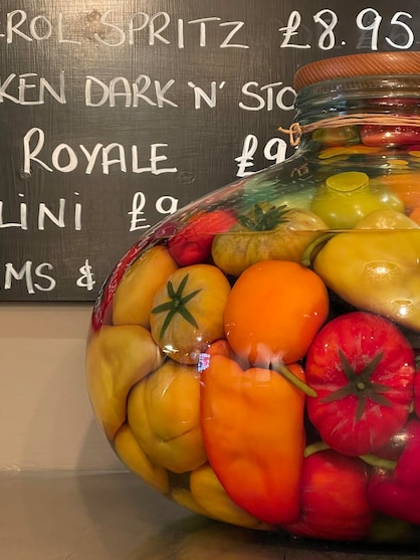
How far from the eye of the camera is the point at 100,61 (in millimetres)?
904

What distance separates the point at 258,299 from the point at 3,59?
1.77 feet

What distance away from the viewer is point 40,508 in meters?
0.75

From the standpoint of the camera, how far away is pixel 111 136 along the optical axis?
0.90 metres

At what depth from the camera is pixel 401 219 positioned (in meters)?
0.56

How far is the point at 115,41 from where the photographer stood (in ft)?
2.97

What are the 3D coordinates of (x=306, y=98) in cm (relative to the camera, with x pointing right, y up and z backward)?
(8, 15, -65)

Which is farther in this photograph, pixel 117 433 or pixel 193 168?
pixel 193 168

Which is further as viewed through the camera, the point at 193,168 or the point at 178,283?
the point at 193,168

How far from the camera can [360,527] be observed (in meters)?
0.53

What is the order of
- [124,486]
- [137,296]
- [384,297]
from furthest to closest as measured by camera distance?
[124,486]
[137,296]
[384,297]

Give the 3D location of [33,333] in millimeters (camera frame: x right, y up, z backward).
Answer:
(-206, -62, -920)

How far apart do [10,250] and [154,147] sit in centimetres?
20

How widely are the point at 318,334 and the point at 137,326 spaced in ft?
0.47

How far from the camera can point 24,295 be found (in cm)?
91

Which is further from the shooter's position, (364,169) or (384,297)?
(364,169)

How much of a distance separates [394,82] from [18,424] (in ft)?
1.90

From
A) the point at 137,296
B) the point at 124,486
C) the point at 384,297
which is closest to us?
the point at 384,297

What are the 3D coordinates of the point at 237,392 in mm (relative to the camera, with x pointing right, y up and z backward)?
(18, -74, -514)

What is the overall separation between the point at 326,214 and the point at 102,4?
47 cm

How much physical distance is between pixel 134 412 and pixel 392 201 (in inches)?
9.6

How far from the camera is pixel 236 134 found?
90 cm

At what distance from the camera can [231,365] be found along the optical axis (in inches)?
20.4
